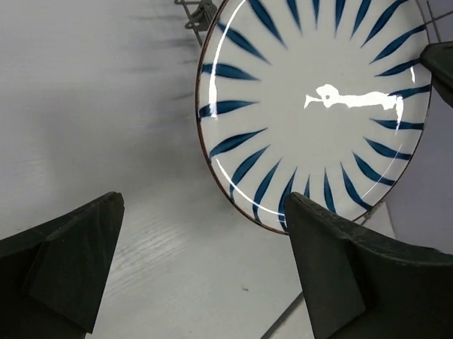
- Which way should the end effector shift to line up with the plate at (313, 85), left or right?
- right
- Tell me the distance from the viewpoint to the plate. [centimeters] A rough figure will do.
- 21 centimetres
